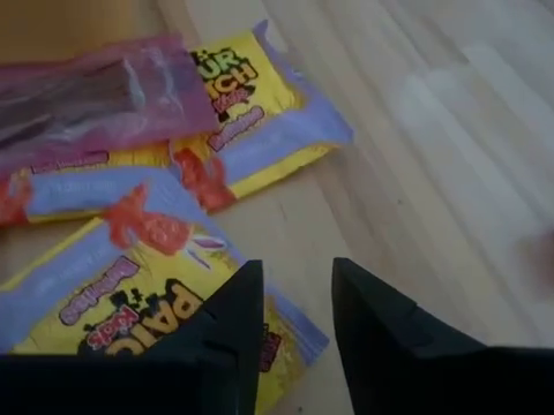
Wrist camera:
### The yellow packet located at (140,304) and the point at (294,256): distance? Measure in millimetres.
56 millimetres

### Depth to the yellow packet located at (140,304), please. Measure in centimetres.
10.3 centimetres

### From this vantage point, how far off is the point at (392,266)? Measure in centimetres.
14.0 centimetres

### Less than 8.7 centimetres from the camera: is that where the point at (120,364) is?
yes

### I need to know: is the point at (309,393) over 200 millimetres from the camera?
no

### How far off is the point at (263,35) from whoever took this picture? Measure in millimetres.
167 millimetres

